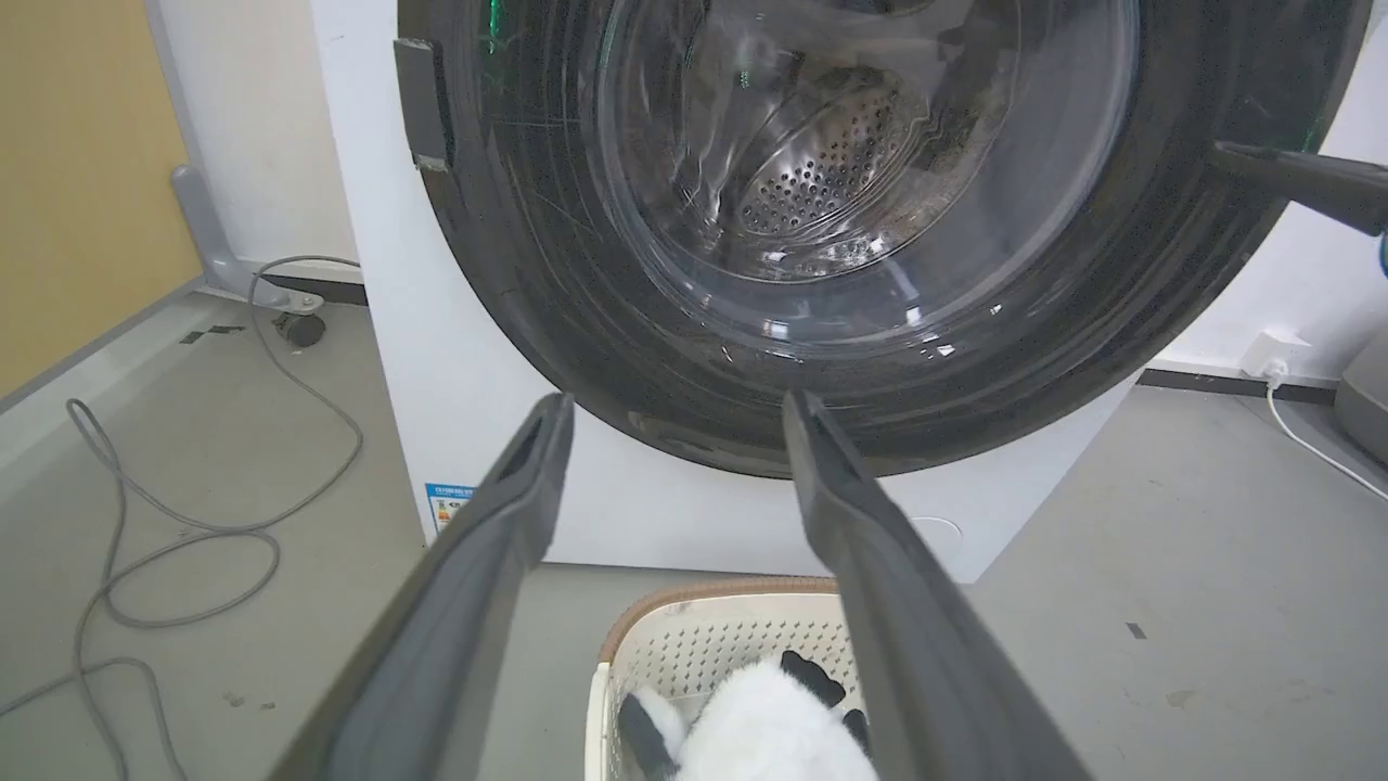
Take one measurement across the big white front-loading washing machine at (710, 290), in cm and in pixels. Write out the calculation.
Real size: about 56.1 cm
Endpoints: (368, 290), (1218, 290)
Apparent size = 1218 - 368 = 850 px
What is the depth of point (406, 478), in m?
0.665
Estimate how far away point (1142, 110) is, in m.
0.304
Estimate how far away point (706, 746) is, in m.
0.380
